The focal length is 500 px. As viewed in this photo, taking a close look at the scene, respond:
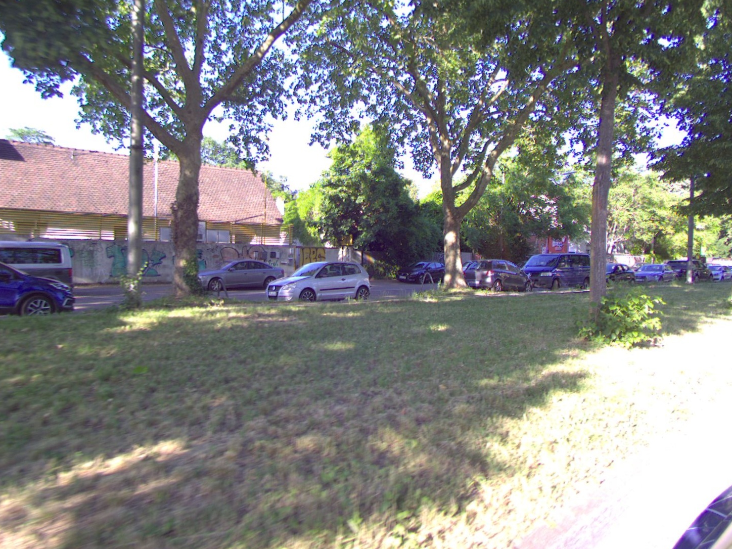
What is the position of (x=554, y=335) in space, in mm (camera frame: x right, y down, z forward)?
(3139, 976, 8816)

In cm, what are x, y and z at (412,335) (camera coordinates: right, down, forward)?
(73, 94, 814)

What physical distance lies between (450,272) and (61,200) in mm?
18707

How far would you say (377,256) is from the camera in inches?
1353

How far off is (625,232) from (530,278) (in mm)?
41557

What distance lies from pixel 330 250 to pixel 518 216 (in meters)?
16.4

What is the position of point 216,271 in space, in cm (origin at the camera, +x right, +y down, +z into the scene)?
(-688, -12, 2250)

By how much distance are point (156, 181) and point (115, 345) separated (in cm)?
2368

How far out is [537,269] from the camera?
2534cm

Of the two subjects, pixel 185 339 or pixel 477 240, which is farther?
pixel 477 240

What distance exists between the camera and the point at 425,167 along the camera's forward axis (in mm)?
25907

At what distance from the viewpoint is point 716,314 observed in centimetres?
1288

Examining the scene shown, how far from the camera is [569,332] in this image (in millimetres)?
9131

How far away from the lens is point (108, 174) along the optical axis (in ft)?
85.5

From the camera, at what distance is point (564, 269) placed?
25455mm

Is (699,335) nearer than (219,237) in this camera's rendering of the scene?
Yes

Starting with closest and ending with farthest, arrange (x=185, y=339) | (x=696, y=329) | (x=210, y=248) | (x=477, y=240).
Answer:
(x=185, y=339) → (x=696, y=329) → (x=210, y=248) → (x=477, y=240)

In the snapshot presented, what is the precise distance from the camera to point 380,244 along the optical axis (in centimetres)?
3665

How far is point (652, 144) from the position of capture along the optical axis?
20.4 meters

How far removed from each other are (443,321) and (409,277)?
2195 centimetres

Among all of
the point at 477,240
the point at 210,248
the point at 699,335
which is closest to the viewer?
the point at 699,335

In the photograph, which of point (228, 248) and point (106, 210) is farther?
point (228, 248)

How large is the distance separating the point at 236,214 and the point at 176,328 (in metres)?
22.2
